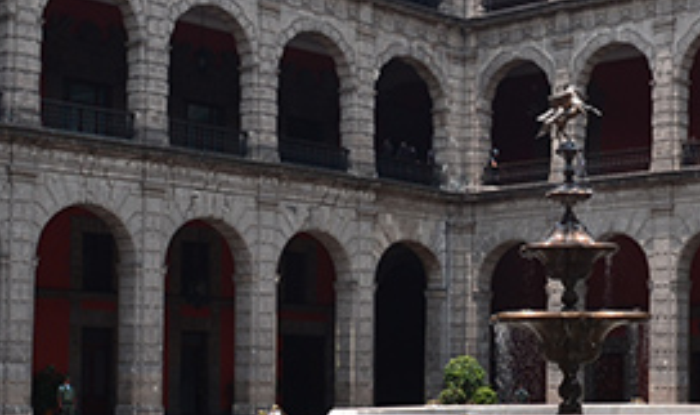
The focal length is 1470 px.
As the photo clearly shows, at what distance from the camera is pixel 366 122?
33921 millimetres

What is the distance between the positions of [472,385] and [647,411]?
641 cm

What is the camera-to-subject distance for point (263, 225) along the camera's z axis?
3185 cm

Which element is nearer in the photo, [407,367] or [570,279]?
[570,279]

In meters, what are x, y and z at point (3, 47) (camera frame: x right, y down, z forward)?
(-6.39, -2.98, 28.61)

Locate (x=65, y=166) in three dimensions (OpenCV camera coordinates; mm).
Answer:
(-5350, -781, 28993)

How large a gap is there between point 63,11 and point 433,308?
35.7ft

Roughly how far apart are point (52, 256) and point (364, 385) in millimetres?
7393

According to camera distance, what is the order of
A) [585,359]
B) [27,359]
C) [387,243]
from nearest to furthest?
[585,359] < [27,359] < [387,243]

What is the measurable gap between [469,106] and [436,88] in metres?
0.94

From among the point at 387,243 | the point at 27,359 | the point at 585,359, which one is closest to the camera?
the point at 585,359

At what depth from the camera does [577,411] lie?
19.4 metres

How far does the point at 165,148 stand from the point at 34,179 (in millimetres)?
2836

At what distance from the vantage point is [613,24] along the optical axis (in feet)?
110

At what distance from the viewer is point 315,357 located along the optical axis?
38.3 m

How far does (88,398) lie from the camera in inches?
1338

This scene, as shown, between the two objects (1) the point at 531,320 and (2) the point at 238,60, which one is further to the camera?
(2) the point at 238,60

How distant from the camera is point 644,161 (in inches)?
1383

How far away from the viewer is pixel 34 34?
28.8m

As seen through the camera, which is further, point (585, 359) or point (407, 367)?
point (407, 367)

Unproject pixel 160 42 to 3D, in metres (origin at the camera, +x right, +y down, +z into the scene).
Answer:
(-3.78, -3.34, 30.63)

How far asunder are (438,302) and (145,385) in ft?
28.1

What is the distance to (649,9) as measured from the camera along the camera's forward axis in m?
32.7
